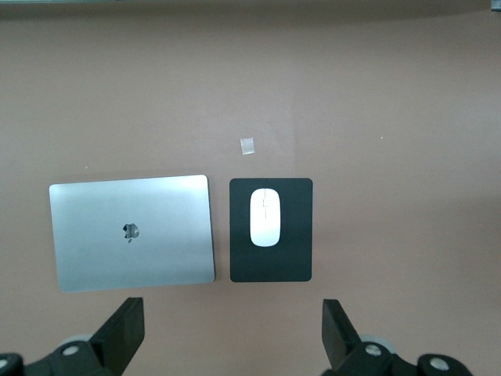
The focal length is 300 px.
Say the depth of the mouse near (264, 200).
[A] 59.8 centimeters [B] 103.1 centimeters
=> [A]
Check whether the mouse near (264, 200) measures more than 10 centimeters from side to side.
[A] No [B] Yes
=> [A]
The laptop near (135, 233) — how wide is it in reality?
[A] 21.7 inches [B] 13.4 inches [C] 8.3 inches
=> [C]
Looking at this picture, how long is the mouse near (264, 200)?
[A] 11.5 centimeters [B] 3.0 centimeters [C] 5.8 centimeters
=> [A]
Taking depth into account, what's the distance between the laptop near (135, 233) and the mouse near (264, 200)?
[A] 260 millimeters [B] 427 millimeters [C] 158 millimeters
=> [A]
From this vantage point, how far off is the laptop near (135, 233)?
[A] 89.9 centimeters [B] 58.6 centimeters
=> [B]
